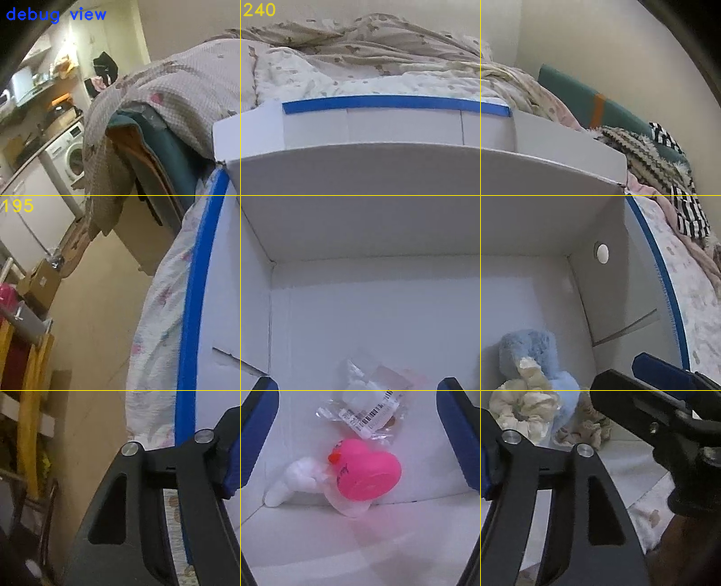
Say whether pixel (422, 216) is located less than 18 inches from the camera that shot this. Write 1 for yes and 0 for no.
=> 1
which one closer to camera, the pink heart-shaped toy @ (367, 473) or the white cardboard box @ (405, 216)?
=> It's the pink heart-shaped toy.
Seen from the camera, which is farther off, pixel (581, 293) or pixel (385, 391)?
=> Pixel (581, 293), it's more distant.
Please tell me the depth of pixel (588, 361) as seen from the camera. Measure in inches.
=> Pixel (588, 361) sits about 8.2 inches away.
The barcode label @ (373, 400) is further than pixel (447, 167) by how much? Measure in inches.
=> 1.4 inches.
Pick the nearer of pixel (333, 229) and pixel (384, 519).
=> I'd say pixel (384, 519).
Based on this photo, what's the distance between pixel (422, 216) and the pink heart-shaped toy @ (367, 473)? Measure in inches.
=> It's about 7.4 inches.
